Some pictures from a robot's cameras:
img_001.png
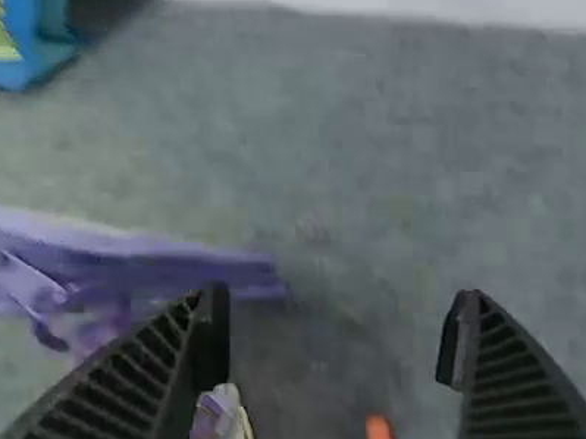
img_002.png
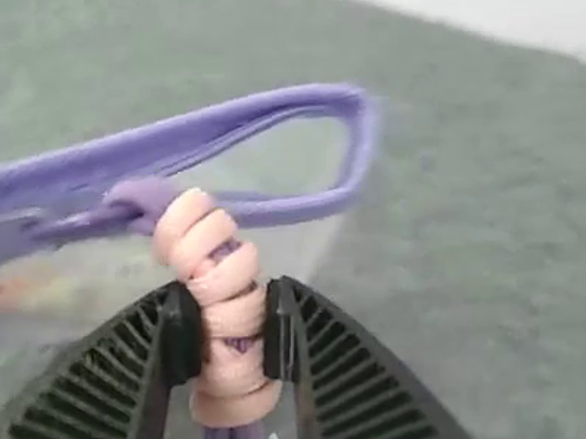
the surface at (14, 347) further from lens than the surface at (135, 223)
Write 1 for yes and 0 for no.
1

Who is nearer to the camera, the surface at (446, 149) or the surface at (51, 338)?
Weighing the surface at (446, 149) against the surface at (51, 338) for camera distance, the nearer is the surface at (51, 338).

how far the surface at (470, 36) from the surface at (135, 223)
The straight-line distance between the surface at (470, 36) and the surface at (135, 223) is 44.1 cm.

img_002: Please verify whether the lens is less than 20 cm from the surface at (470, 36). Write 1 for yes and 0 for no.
0

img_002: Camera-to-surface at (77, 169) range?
Along the camera's viewing axis, the surface at (77, 169) is 14.2 cm out.

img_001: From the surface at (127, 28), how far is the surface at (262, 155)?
Measured point to point, the surface at (127, 28) and the surface at (262, 155) are 21.2 cm apart.

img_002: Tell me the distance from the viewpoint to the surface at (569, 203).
The camera is separated from the surface at (569, 203) by 42.4 cm.

